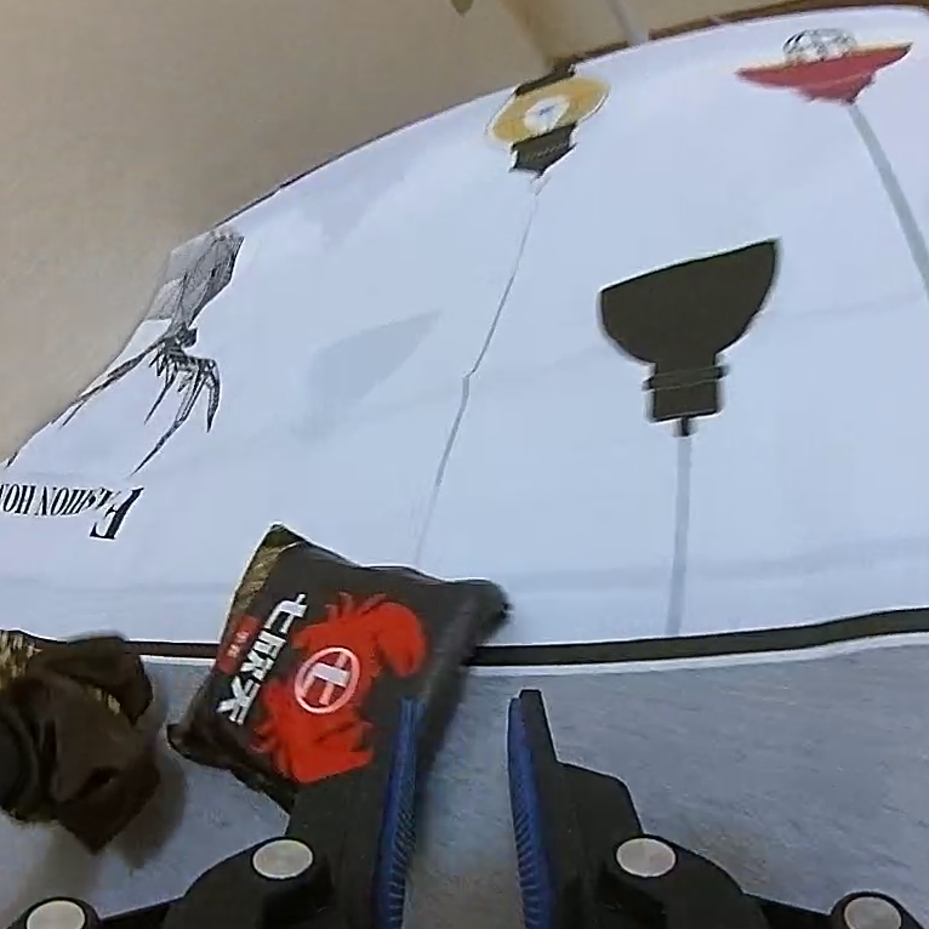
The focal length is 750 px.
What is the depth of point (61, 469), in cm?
33.3
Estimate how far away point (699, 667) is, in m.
0.130
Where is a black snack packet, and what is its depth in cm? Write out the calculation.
Location: (323, 654)
Edges: (273, 797), (388, 566)
Span in the image = √((388 - 273)² + (797 - 566)²) = 258 px
Actual span ≈ 5.8 cm
Distance = focal length · actual span / span in the image = 750 · 5.8 / 258 = 16.9 cm
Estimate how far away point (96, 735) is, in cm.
15.0
